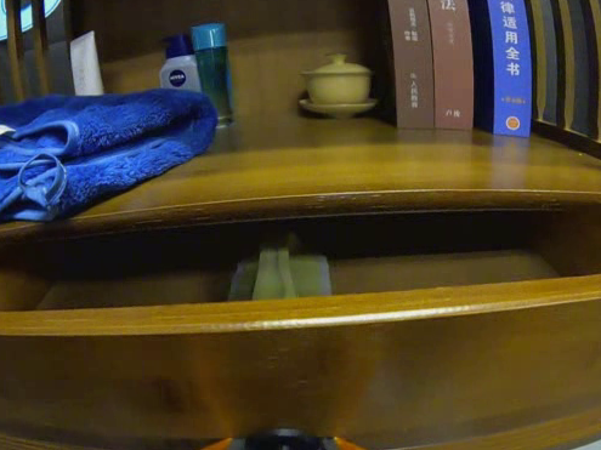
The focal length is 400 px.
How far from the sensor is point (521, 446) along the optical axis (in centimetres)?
13.4

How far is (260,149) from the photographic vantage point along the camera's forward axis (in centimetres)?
28.8

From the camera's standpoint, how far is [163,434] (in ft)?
0.42

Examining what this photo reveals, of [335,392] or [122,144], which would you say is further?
[122,144]

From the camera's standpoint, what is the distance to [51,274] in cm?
33.3

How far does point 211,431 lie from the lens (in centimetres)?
12.6

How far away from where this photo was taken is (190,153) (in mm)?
279

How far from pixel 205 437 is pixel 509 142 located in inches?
12.66

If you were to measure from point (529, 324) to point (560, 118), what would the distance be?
0.31 meters

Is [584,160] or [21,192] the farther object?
[584,160]

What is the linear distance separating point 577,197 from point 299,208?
0.15 meters

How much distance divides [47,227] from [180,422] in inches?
5.36

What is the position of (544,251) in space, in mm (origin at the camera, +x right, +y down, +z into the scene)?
(224, 18, 316)

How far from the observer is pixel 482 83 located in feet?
1.08

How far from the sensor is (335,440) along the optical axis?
0.13m

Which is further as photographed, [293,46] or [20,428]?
[293,46]

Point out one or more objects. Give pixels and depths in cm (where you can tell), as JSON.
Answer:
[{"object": "folded blue towel", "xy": [64, 153]}, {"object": "lidded tea cup", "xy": [336, 85], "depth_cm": 39.2}, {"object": "wooden drawer", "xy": [302, 371], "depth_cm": 11.7}, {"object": "countertop", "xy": [376, 171], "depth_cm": 21.3}]

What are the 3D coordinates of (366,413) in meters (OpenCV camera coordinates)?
(0.024, 0.076, 0.125)
